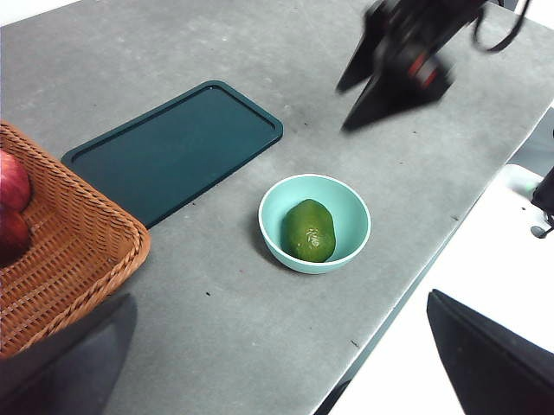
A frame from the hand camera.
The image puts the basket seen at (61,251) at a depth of 0.421 meters.
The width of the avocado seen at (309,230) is 0.056 meters.
